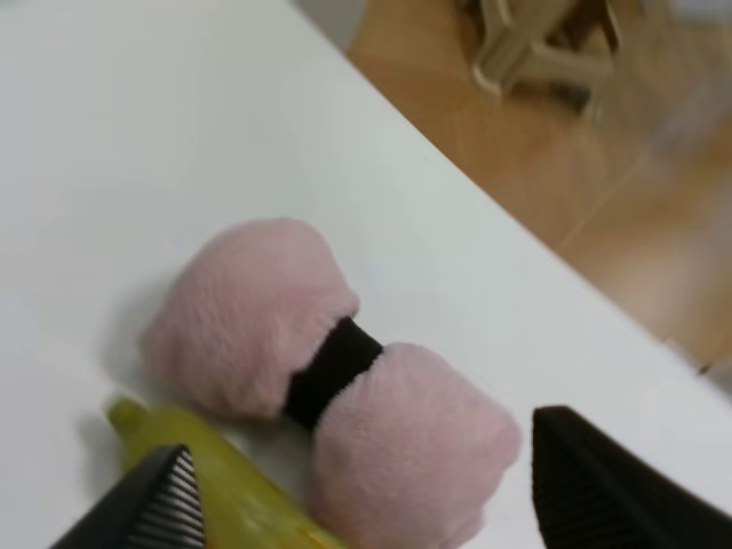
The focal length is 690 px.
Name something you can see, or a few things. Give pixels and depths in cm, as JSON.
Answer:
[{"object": "towel", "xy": [263, 309], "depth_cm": 30.6}]

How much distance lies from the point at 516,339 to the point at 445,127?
111.7 cm

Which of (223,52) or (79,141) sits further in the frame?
(223,52)

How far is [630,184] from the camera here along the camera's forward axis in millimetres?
1706

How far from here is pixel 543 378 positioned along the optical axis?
1.457 ft

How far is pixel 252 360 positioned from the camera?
0.308 meters

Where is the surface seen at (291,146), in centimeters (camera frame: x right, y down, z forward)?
(-4.8, -8.0, 45.1)

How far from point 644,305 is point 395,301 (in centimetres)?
122.6

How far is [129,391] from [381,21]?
1.426 metres

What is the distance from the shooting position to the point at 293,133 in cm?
45.8

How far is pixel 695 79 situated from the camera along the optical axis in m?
2.140

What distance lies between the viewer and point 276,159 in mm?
439

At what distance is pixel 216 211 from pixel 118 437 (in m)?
0.141

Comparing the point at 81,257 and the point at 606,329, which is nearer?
the point at 81,257

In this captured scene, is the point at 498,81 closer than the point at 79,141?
No

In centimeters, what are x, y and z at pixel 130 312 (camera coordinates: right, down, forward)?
(-11.5, 2.1, 34.5)

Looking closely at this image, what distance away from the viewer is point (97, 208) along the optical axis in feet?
1.191

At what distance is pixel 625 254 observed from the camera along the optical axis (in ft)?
5.111
